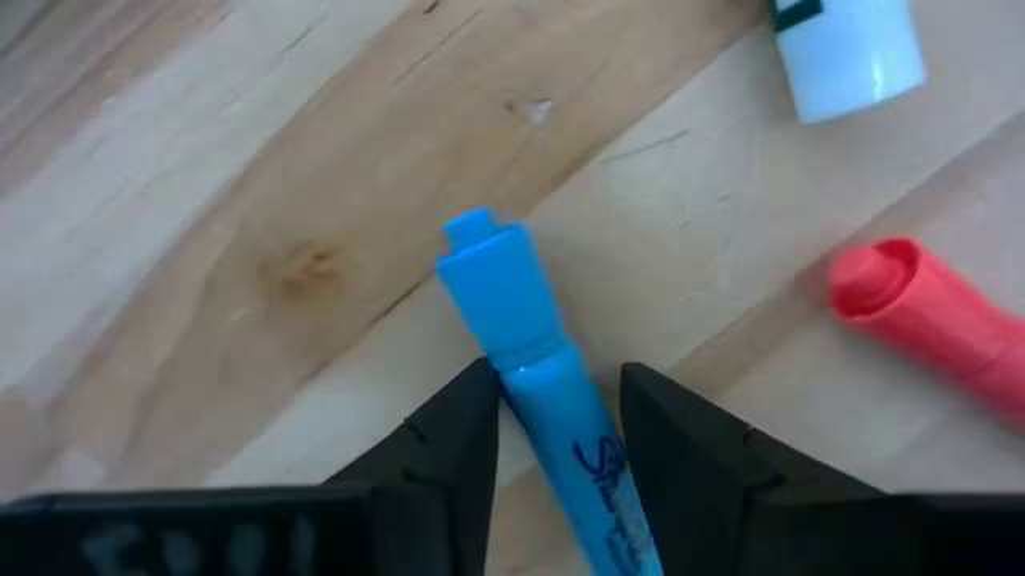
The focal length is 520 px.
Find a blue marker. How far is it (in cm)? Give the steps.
Pixel: (521, 320)
Opposite edges: (515, 415), (593, 381)
Apparent size = √((593 − 515)² + (415 − 381)²) = 85 px
Physical size ≈ 1.7 cm
Depth = focal length × physical size / apparent size = 520 × 1.7 / 85 = 10.4 cm
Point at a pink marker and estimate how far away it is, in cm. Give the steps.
Pixel: (937, 320)
Opposite edges: (918, 362), (967, 281)
Apparent size = √((967 − 918)² + (362 − 281)²) = 95 px
Physical size ≈ 1.7 cm
Depth = focal length × physical size / apparent size = 520 × 1.7 / 95 = 9.3 cm
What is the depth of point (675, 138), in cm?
10.2
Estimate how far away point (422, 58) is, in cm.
9.9
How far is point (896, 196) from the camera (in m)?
0.104
